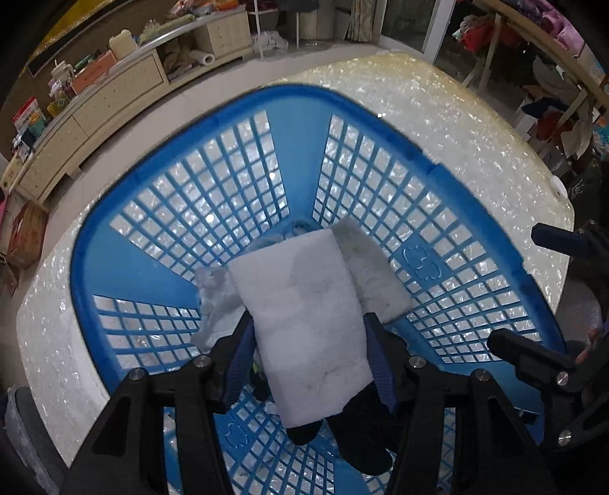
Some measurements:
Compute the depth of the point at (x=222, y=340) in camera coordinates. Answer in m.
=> 0.089 m
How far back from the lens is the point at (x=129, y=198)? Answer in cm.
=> 9.2 cm
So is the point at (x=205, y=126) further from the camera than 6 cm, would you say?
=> yes
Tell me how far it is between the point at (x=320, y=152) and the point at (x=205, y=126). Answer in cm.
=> 7.2 cm
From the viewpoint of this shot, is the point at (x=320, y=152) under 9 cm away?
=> no
